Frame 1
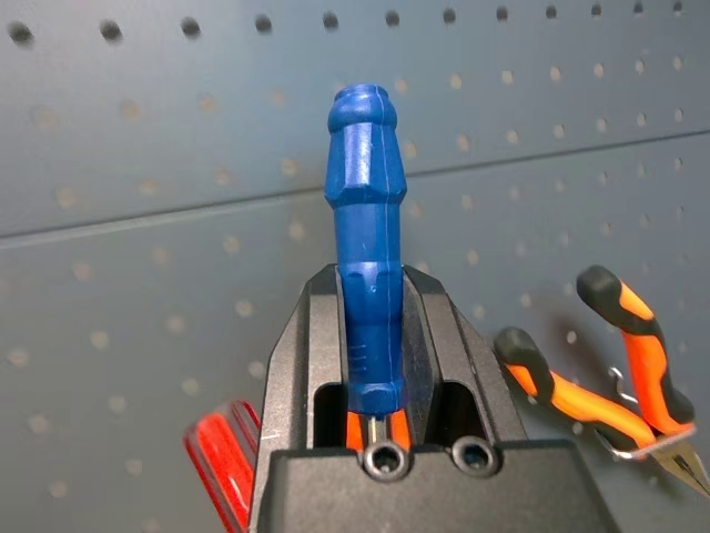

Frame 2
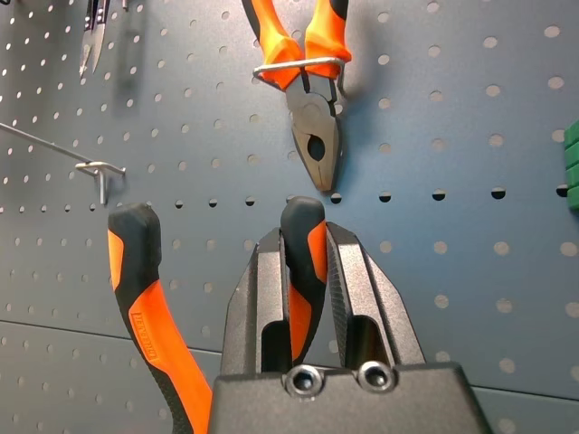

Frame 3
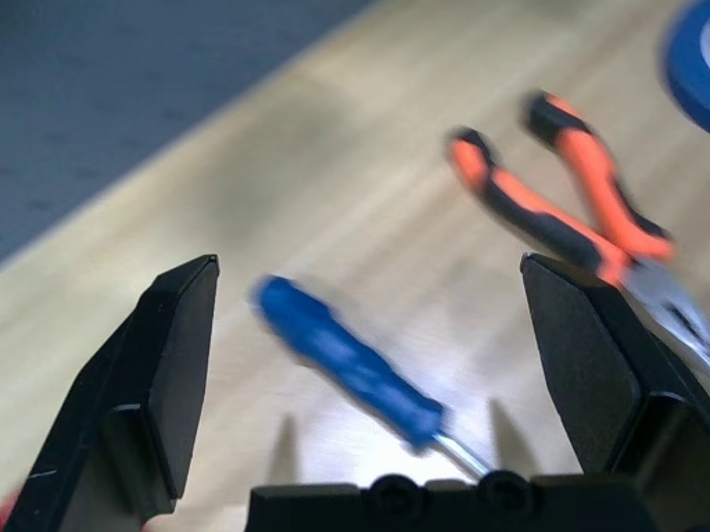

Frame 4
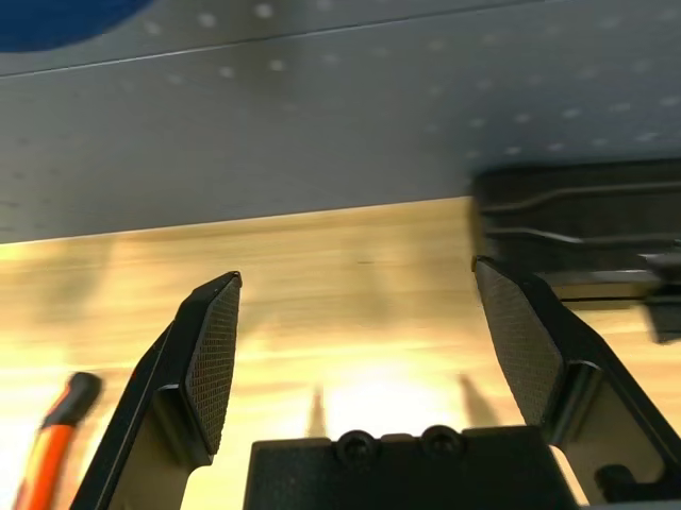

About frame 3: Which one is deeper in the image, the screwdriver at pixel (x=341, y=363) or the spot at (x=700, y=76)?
The spot at (x=700, y=76)
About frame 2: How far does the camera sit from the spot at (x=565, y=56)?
Approx. 15.8 centimetres
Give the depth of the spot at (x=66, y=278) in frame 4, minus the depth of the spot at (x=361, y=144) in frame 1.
16.4 centimetres
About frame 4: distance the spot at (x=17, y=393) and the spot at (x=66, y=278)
Approx. 7.5 centimetres
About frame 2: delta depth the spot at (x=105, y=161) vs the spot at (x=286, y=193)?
Approx. 5.2 centimetres
